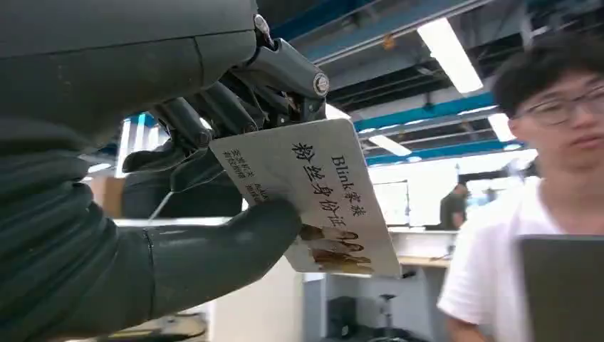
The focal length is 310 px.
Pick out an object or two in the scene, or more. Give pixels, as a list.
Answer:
- card [314, 196]

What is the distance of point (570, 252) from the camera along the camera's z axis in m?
0.173

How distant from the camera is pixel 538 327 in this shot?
18.8 centimetres

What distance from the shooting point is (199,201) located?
0.612m

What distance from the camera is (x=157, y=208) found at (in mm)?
606

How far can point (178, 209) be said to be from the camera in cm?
60.5

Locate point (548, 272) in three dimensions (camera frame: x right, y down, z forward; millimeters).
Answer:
(145, 58, 180)

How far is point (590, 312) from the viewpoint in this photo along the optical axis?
0.172 metres

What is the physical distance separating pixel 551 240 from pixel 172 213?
23.01 inches

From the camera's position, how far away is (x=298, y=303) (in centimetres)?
58.6

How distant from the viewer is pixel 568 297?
176 mm

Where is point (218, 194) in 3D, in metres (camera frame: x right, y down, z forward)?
(-0.168, 0.043, 0.630)
